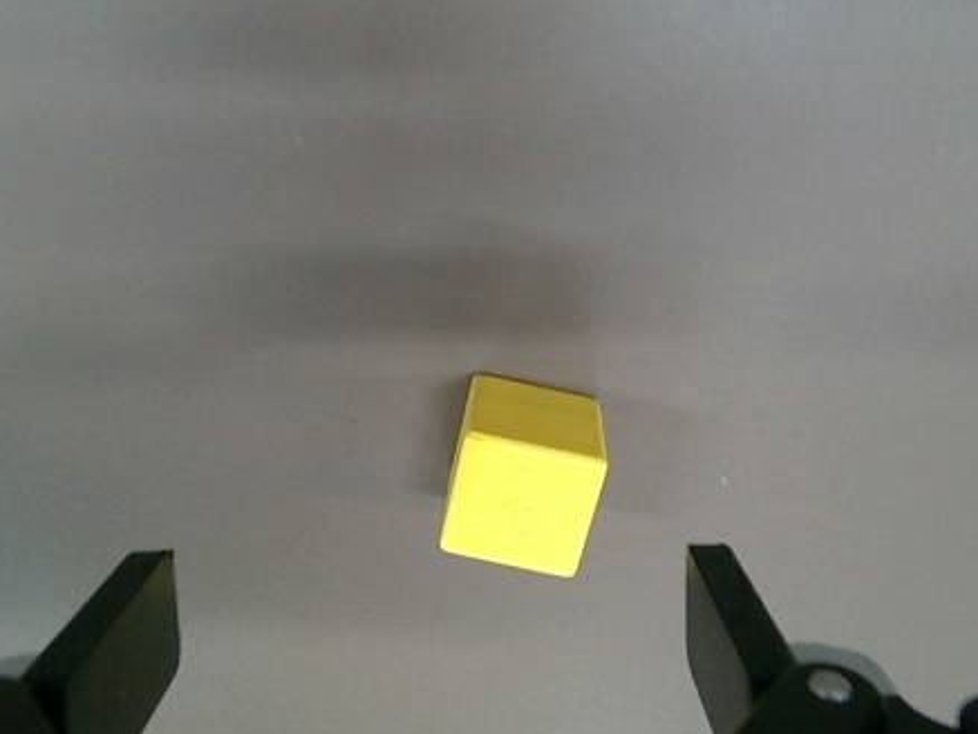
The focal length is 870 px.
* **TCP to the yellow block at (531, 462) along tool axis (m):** 0.128
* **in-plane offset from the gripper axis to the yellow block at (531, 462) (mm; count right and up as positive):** [27, -28]
